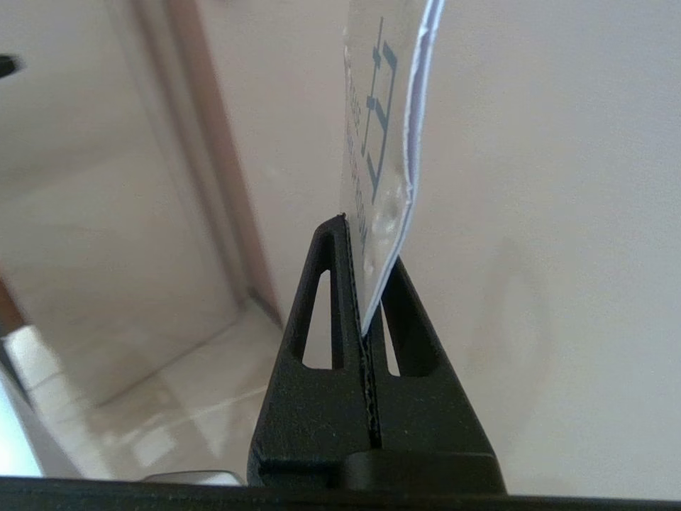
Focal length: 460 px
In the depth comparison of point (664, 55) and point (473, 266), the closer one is point (664, 55).
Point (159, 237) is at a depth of 97.8 cm.
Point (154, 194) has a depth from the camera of 92.9 cm.
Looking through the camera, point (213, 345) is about 115.7 cm away.
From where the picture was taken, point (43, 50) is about 70.1 cm away.
